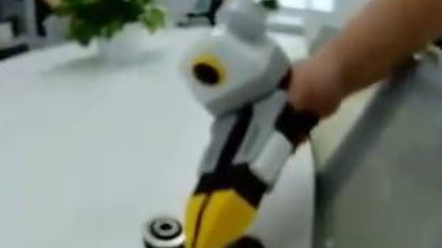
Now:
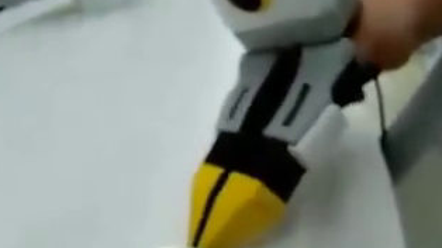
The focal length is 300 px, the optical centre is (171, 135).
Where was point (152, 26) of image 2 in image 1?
[164, 82]
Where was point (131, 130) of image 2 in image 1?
[146, 158]
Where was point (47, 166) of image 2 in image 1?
[90, 176]
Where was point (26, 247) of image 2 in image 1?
[79, 217]
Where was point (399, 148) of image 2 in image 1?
[331, 176]
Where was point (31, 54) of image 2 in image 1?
[68, 98]
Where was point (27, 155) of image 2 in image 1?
[76, 169]
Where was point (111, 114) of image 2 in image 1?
[133, 148]
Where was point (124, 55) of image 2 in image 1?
[141, 106]
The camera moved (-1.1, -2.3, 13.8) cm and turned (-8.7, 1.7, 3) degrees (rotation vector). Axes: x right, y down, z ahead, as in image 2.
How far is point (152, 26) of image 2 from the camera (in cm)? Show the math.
Match in image 1: (164, 82)
Lens distortion: too large to triangulate
Depth by eye: about 54.3 cm
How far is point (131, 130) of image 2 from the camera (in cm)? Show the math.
Match in image 1: (146, 158)
Lens distortion: small
With the camera's turn undone = (146, 158) rotated by (8.7, -1.7, -3) degrees = (137, 114)
Shift in y = 114 - 130 = -16 px
Pixels from centre = 114 - 135 = -21 px
Depth = (focal length * move down - pixels from centre * move ahead) / shift = (300 * (-2.3) - (-21) * 13.8) / (-16) = (-690 - (-289.8)) / (-16) = -400.2 / (-16) = 25.0 cm
